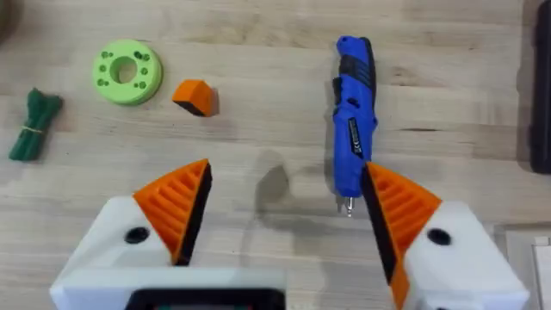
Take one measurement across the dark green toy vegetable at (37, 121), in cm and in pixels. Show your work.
Physical span: about 8.9 cm
Edge pixels: (26, 160), (46, 96)
Span in the image = sqrt((46 - 26)^2 + (160 - 96)^2) = 67 px
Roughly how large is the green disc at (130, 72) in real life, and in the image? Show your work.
Physical span: about 9.0 cm
Edge pixels: (93, 72), (162, 72)
Span in the image = 162 - 93 = 69 px
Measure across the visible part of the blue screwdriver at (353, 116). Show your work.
Physical span: about 20.0 cm
Edge pixels: (353, 37), (355, 197)
Span in the image = sqrt((355 - 353)^2 + (197 - 37)^2) = 160 px
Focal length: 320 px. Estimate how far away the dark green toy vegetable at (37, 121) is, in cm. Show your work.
Distance = focal length * physical span / span in the image = 320 * 8.9 / 67 = 42.5 cm
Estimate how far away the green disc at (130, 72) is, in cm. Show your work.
Distance = focal length * physical span / span in the image = 320 * 9.0 / 69 = 41.7 cm
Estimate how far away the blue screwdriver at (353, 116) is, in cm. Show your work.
Distance = focal length * physical span / span in the image = 320 * 20.0 / 160 = 40.0 cm
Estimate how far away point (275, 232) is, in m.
0.413
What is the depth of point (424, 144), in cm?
41.6
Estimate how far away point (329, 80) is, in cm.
42.9
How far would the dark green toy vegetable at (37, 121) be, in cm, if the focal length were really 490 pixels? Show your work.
Distance = focal length * physical span / span in the image = 490 * 8.9 / 67 = 65.1 cm
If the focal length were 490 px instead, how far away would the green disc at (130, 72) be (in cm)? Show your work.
Distance = focal length * physical span / span in the image = 490 * 9.0 / 69 = 63.9 cm
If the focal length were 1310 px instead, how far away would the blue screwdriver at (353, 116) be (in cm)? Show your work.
Distance = focal length * physical span / span in the image = 1310 * 20.0 / 160 = 163.8 cm
